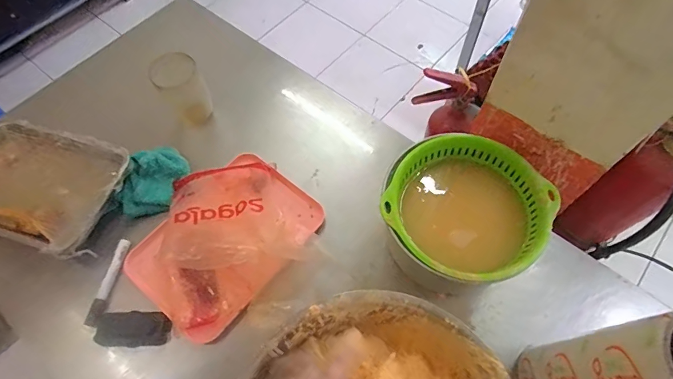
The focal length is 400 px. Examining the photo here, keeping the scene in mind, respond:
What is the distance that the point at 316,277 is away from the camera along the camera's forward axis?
2.245 feet

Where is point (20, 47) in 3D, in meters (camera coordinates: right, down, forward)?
(-1.631, -0.733, 2.137)

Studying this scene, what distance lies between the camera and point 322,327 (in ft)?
1.846

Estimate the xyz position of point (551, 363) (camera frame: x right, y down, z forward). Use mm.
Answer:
(271, 219, 486)

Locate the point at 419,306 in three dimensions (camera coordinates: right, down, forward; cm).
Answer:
(11.0, 15.3, 51.3)

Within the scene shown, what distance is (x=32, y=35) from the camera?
83.70 inches

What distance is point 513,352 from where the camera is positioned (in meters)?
0.603

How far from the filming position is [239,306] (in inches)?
25.34

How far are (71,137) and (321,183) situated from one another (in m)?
0.476

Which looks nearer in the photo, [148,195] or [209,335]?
[209,335]

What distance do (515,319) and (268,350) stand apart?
40.1 cm

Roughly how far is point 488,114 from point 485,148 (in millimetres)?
56

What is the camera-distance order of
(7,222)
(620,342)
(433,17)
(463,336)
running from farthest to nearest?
1. (433,17)
2. (7,222)
3. (463,336)
4. (620,342)

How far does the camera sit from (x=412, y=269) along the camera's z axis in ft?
2.195

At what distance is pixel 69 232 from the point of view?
0.674m

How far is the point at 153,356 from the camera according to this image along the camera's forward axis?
0.624 metres

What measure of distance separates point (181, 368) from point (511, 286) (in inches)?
21.66

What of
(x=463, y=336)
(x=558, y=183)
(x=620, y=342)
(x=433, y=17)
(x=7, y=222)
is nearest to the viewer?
(x=620, y=342)

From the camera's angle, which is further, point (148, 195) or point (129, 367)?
point (148, 195)

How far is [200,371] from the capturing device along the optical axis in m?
0.615

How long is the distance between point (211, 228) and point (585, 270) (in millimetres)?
632

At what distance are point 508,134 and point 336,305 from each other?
1.229 ft
